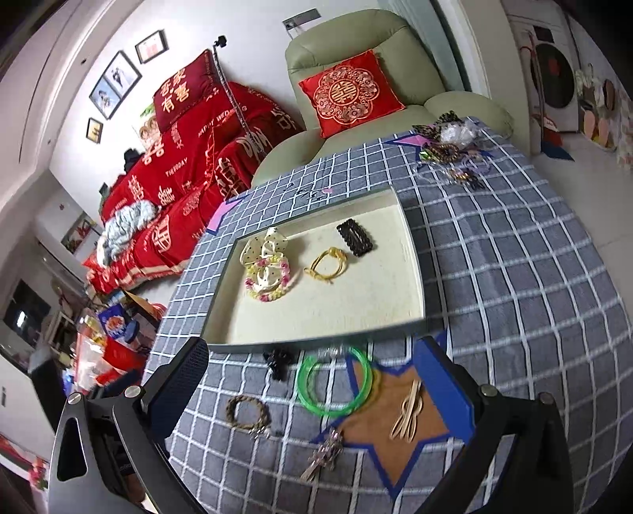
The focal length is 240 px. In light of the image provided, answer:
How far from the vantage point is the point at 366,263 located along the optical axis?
29.9 cm

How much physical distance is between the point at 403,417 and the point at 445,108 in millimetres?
940

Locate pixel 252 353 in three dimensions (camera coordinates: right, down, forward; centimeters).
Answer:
(-7.5, 10.8, 29.6)

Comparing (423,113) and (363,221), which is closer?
(363,221)

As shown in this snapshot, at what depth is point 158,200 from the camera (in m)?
1.822

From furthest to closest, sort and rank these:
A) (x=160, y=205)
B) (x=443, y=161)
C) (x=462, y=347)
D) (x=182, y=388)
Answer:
(x=160, y=205) > (x=443, y=161) > (x=462, y=347) > (x=182, y=388)

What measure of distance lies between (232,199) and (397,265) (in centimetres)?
56.9

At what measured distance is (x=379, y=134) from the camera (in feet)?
2.493

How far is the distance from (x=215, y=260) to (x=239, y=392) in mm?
316

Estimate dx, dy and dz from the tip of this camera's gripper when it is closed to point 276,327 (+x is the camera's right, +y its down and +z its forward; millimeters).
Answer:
(-44, 37, 174)

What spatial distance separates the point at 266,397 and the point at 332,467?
0.111 metres

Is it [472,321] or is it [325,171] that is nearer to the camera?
[472,321]

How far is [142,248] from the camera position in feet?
5.041

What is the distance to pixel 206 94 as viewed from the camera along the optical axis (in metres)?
1.268

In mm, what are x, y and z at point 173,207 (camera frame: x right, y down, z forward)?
(-951, -440, 1471)

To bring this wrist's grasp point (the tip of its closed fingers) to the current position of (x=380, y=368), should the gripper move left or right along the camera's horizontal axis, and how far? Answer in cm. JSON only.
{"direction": "right", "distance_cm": 6.6}

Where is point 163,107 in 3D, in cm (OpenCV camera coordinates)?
(-113.2, -126.4, 131.3)

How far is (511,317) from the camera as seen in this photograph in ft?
0.560

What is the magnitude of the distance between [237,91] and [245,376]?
68.21 inches

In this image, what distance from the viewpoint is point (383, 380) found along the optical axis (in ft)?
0.671

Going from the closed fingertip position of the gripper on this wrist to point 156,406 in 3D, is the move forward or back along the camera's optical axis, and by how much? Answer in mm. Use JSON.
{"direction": "back", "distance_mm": 70}

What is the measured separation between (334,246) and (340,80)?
0.996 m

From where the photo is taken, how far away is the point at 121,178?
194.1cm

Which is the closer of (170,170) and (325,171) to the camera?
(325,171)

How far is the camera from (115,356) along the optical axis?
1.869 feet

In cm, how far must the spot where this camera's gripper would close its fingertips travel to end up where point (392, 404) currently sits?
12.5

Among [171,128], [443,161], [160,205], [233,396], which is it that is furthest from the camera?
[160,205]
